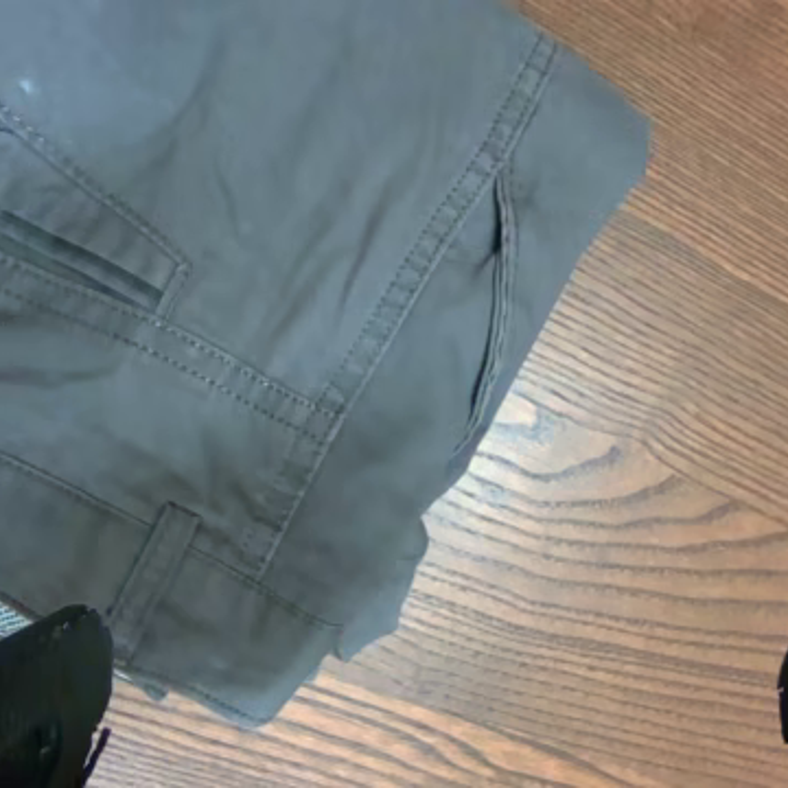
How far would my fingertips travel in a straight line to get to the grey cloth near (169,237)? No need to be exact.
My estimate: 17 centimeters.
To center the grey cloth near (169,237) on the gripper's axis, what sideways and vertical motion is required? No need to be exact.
Move the gripper 8 centimeters left and 2 centimeters up.
